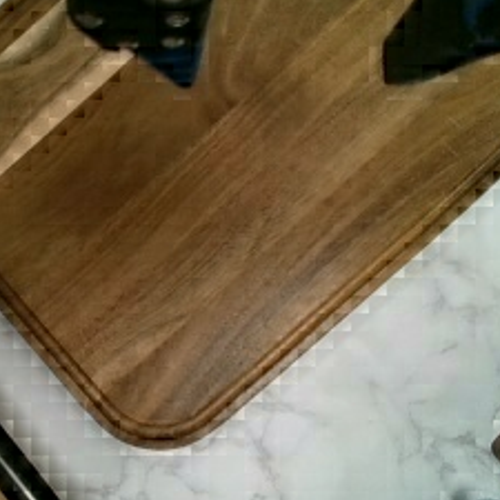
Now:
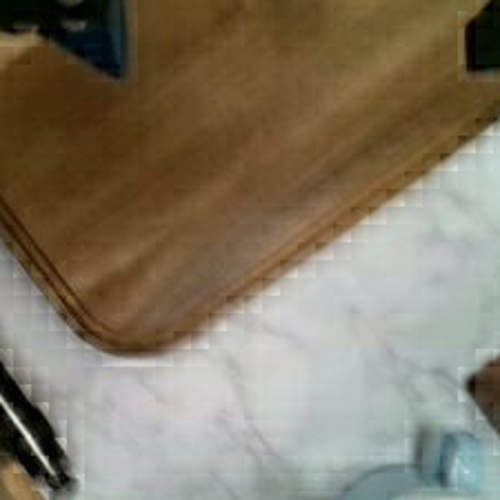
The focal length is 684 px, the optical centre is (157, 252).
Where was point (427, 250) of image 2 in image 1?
[436, 318]
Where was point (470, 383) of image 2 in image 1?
[495, 447]
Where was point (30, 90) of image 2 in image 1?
[42, 198]
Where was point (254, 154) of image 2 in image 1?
[259, 241]
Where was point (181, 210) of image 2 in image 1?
[194, 299]
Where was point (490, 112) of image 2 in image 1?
[477, 183]
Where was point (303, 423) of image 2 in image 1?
out of view
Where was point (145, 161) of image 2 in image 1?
[156, 255]
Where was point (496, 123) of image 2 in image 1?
[486, 194]
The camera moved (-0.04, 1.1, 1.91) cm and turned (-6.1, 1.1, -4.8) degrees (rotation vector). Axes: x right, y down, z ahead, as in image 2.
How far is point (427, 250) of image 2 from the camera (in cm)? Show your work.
Match in image 1: (436, 318)
Lens distortion: small
Without the rotation = (436, 318) rotated by (6.1, -1.1, 4.8) degrees = (416, 267)
Disparity in y = 267 - 250 = 17 px
Pixels from centre = 267 - 252 = 15 px
Depth = (focal length * move down - pixels from centre * move ahead) / disparity = (684 * 1.1 - 15 * 1.91) / 17 = (752.4 - 28.65) / 17 = 723.75 / 17 = 42.6 cm
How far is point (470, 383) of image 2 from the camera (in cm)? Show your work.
Match in image 1: (495, 447)
Lens distortion: small
Without the rotation = (495, 447) rotated by (6.1, -1.1, 4.8) degrees = (456, 395)
Disparity in x = 456 - 470 = -14 px
Pixels from centre = 456 - 157 = 299 px
Depth = (focal length * move right - pixels from centre * move ahead) / disparity = (684 * (-0.04) - 299 * 1.91) / (-14) = (-27.36 - 571.09) / (-14) = -598.45 / (-14) = 42.7 cm
